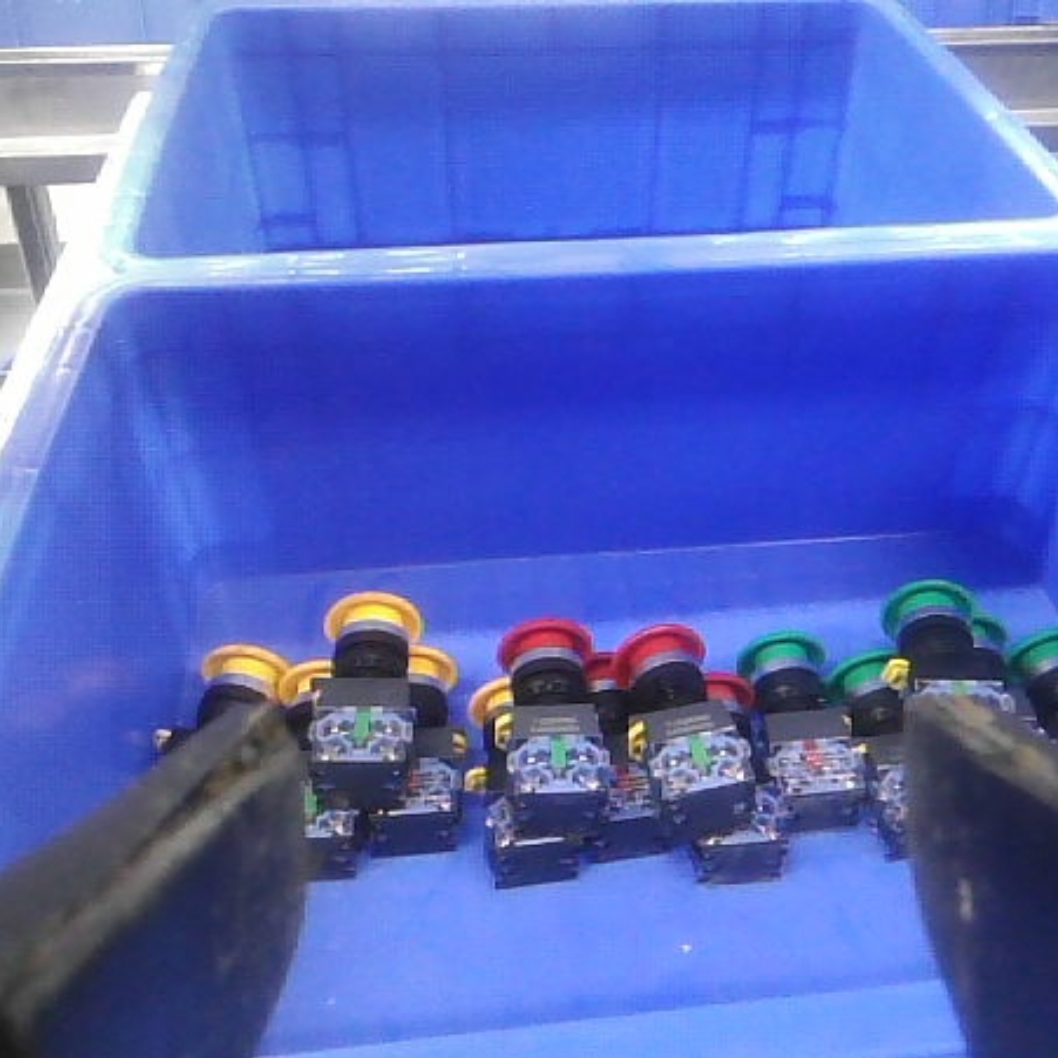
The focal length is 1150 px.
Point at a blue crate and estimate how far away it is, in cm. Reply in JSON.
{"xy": [350, 127], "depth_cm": 72.9}
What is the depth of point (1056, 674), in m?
0.470
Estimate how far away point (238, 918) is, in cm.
9.5
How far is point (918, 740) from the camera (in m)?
0.109
